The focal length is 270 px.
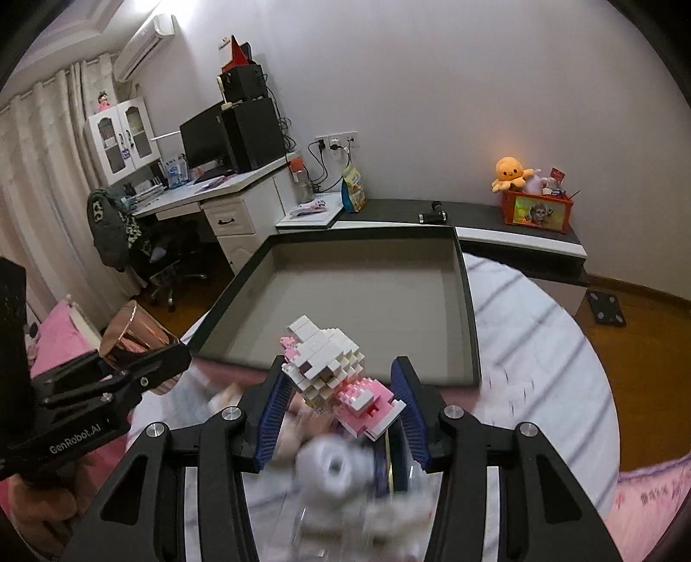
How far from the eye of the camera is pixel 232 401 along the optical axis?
224 mm

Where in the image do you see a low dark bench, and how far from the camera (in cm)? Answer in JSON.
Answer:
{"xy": [473, 215], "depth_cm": 106.5}

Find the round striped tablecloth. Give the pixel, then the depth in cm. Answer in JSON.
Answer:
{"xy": [540, 355], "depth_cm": 21.2}

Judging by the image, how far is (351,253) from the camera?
38.5 cm

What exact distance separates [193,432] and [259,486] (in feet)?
0.54

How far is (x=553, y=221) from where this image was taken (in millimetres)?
849

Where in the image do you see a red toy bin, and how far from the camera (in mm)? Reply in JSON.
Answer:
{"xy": [538, 212], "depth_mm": 864}

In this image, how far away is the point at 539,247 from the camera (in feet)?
2.68

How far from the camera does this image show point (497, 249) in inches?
36.10

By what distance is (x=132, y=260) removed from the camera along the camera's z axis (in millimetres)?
1409

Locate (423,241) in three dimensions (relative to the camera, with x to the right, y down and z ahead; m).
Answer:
(0.113, -0.075, 0.344)

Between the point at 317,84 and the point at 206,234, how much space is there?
1620 millimetres

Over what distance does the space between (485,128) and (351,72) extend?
691 millimetres

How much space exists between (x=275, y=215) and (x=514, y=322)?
48.98 inches

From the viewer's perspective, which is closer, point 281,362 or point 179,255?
point 281,362

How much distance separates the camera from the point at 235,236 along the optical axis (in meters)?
1.23

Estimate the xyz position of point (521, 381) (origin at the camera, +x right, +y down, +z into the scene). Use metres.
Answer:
(0.171, 0.080, 0.200)

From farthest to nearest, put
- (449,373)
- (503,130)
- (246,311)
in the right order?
(503,130)
(246,311)
(449,373)

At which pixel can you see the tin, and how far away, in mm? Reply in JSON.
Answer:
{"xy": [134, 337], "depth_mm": 118}

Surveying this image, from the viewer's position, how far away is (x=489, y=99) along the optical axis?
804mm

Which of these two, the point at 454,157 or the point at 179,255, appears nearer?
the point at 454,157
